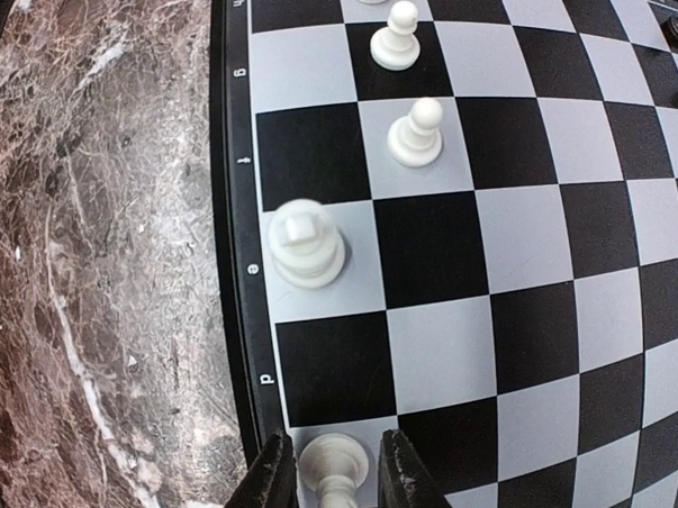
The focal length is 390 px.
How far from the spot at (28,141) is the spot at (304,418) (cm)? Roughly is fine. Say it as you would aloud.
Sixteen centimetres
Where along the depth axis is the spot at (34,346), counting from the camera (cm)? Roughly is fine. Say it as you would aloud.
Twelve centimetres
What's the camera's distance to the spot at (28,141) (cm)? Roughly is fine. Say it as you would aloud.
Thirteen centimetres
What's the 3D distance the spot at (34,346) to the spot at (529,366) (cm)? Roughly is fine. Say it as you would aloud.
Eighteen centimetres
